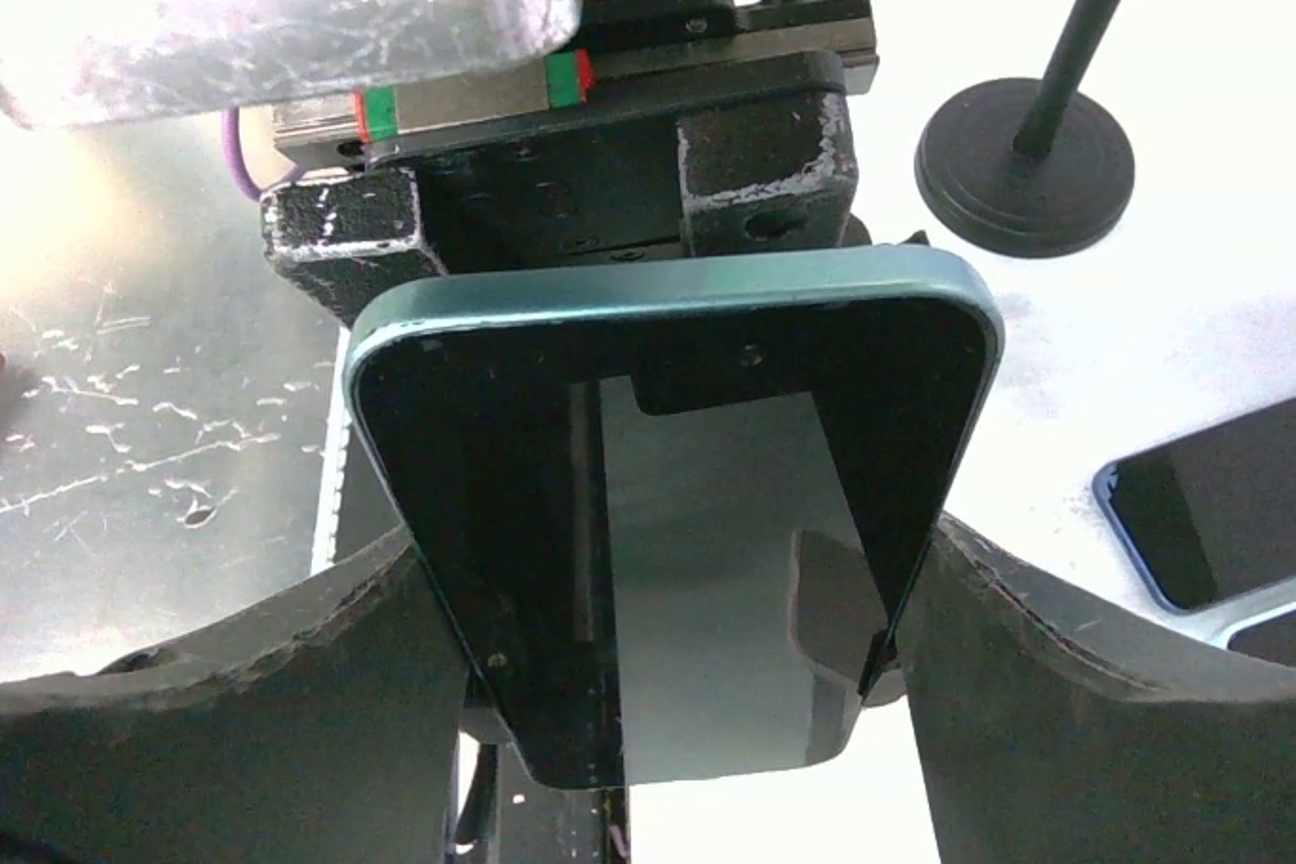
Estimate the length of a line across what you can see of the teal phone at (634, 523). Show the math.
Actual size ≈ 6.9 cm
Opposite edges: (414, 539), (941, 502)
Apparent size = √((941 - 414)² + (539 - 502)²) = 528 px
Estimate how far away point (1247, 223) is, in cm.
42.0
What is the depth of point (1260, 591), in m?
0.339
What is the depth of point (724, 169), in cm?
9.7
